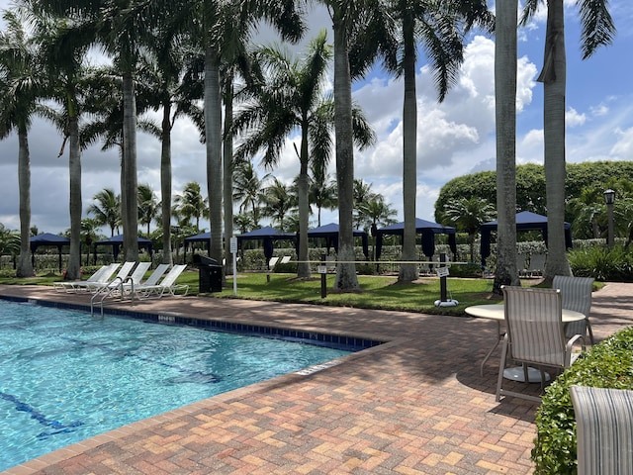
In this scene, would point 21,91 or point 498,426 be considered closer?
point 498,426

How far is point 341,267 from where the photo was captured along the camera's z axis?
45.6ft

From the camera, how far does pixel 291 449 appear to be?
11.0 feet

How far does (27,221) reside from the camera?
84.7 ft

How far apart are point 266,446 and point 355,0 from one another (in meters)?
11.3

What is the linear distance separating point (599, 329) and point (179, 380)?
651 cm

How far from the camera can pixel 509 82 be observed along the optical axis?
11.5 metres

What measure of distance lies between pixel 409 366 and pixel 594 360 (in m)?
2.95

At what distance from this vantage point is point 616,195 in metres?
28.7

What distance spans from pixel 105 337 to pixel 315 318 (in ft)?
13.9

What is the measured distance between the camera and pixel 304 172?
1992cm

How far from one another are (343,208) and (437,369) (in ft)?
29.4

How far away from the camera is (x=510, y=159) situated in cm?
1158

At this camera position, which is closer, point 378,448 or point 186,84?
point 378,448

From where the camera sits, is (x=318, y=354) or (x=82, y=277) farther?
(x=82, y=277)

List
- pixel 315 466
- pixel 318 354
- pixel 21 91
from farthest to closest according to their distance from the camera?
pixel 21 91 > pixel 318 354 > pixel 315 466

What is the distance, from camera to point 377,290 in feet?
46.5

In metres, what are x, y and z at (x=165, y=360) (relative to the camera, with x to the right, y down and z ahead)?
(-2.42, 1.98, 7.57)

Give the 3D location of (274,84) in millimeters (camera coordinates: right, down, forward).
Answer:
(-1722, -6261, 19328)

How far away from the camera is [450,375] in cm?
514

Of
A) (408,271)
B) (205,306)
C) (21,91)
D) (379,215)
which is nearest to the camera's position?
(205,306)

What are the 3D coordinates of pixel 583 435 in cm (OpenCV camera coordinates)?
(85, 63, 150)

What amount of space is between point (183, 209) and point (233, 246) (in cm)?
3432
